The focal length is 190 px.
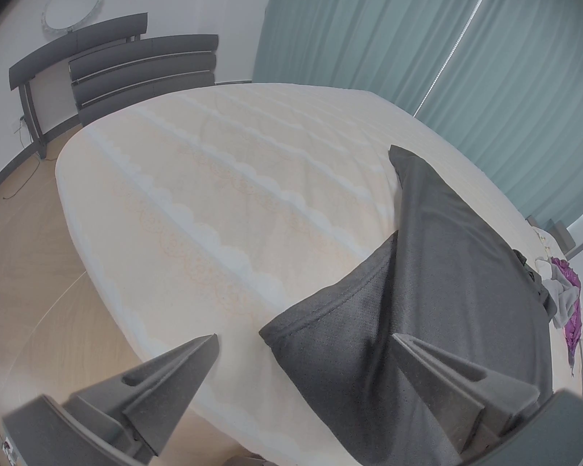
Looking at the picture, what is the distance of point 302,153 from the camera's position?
224mm

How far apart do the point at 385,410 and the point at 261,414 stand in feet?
0.242

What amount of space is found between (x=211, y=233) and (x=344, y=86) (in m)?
1.785

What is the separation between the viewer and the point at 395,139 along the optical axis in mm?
395

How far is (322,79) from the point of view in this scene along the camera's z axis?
1380 millimetres

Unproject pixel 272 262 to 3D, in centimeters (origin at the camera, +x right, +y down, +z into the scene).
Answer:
(-1.3, 2.0, 12.6)

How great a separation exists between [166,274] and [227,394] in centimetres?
8.0

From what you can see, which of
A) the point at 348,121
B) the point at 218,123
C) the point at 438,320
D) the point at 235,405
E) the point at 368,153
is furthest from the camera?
the point at 348,121

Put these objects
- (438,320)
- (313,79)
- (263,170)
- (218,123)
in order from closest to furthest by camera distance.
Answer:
(438,320)
(263,170)
(218,123)
(313,79)

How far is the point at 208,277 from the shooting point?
0.365 feet

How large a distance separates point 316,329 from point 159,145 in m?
0.238

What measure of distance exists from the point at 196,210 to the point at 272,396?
0.135 meters

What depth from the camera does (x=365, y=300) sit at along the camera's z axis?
0.118m

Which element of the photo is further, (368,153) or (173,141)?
(368,153)

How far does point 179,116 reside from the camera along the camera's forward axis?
224mm

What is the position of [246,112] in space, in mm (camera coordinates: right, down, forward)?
(-74, -196, 274)

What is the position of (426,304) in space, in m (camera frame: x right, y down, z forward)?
(0.112, 0.059, 0.126)

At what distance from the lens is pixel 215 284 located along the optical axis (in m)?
0.110

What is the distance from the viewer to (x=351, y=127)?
0.345 m

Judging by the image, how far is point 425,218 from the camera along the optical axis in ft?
0.651

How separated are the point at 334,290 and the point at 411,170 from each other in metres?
0.252

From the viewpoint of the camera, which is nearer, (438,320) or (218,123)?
(438,320)
